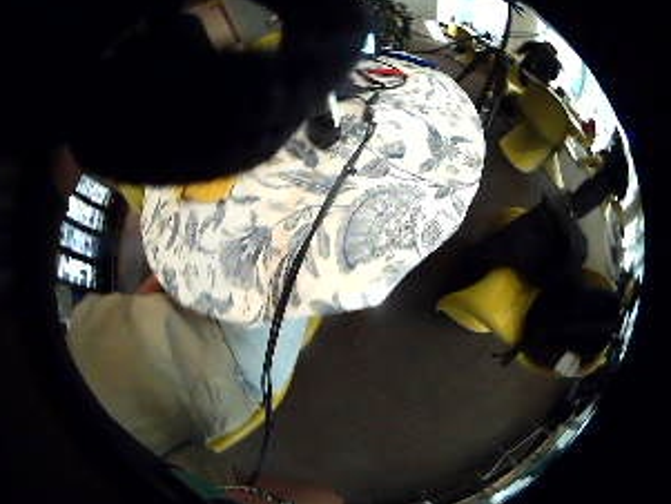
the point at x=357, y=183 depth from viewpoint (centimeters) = 18.9
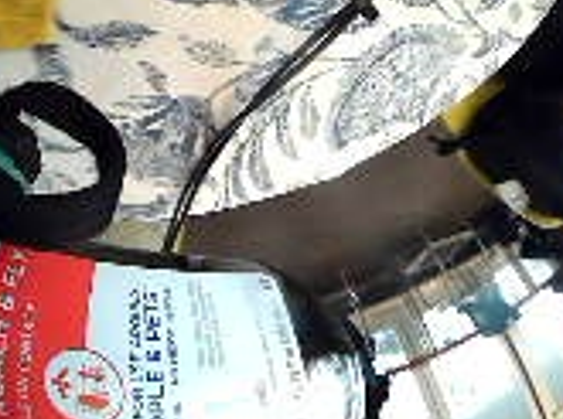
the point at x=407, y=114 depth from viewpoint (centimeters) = 17.4
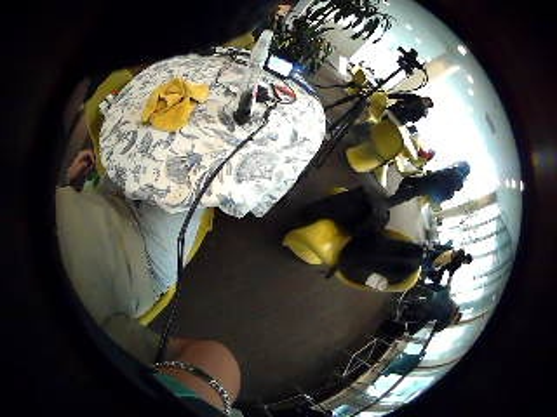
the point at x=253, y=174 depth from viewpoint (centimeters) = 30.1
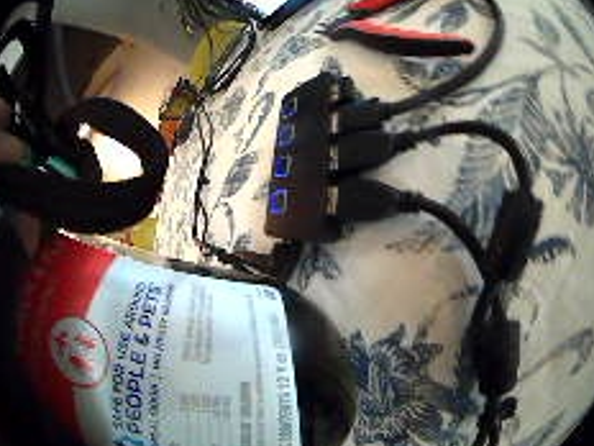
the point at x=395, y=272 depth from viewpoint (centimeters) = 6.7
